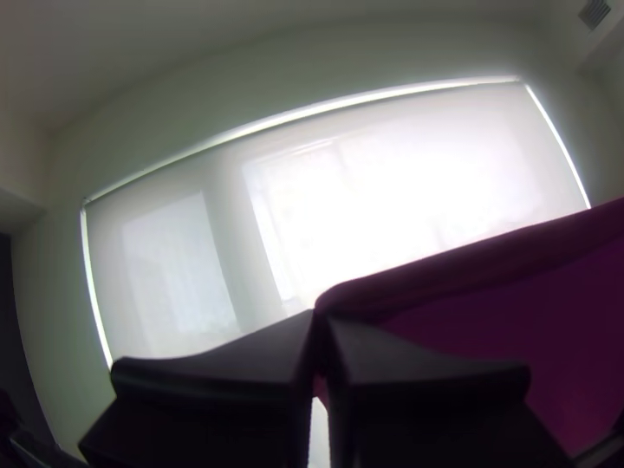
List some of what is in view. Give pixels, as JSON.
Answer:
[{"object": "shirt", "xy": [615, 302]}, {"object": "bright window", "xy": [407, 183]}]

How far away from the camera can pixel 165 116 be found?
708 millimetres

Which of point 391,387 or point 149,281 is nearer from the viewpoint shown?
point 391,387

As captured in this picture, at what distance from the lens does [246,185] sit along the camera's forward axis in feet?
2.17

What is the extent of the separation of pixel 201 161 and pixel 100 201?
1.063ft

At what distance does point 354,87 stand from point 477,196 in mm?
412

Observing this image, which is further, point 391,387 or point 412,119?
point 412,119

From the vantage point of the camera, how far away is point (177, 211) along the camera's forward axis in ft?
2.15

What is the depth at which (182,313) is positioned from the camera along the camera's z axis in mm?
611

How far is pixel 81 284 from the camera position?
24.43 inches

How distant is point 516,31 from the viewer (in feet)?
2.49

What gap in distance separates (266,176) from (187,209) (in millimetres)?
201

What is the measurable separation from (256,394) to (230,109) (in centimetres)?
77.1

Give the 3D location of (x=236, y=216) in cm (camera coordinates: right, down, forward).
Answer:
(-16.8, -4.0, 64.9)

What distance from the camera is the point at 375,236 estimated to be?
2.062 feet

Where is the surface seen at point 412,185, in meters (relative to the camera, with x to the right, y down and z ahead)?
(0.227, -0.112, 0.648)

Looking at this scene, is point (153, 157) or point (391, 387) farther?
point (153, 157)

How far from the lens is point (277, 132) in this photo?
0.68 metres
